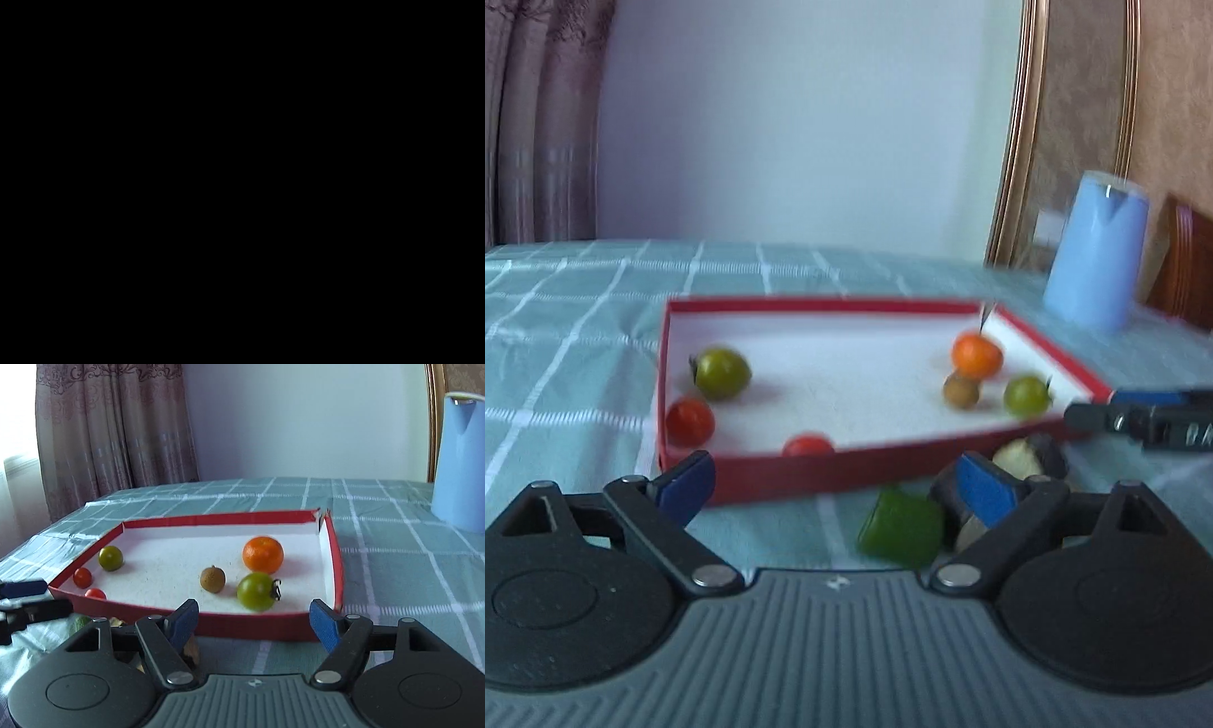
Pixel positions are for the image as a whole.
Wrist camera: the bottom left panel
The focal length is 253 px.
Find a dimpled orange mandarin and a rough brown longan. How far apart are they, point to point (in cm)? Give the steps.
Dimpled orange mandarin: at (263, 554), depth ≈ 25.6 cm
Rough brown longan: at (213, 579), depth ≈ 24.0 cm
Gap across the image ≈ 5.4 cm
Depth gap = 25.6 - 24.0 = 1.6 cm
Distance = √(gap across the image² + depth gap²) = √(5.4² + 1.6²) = 5.6 cm
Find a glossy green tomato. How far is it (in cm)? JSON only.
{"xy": [256, 591], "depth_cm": 20.8}
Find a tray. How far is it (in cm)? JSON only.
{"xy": [257, 624], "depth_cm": 17.6}
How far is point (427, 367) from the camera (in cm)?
56.1
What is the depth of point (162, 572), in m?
0.289
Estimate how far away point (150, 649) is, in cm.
6.8
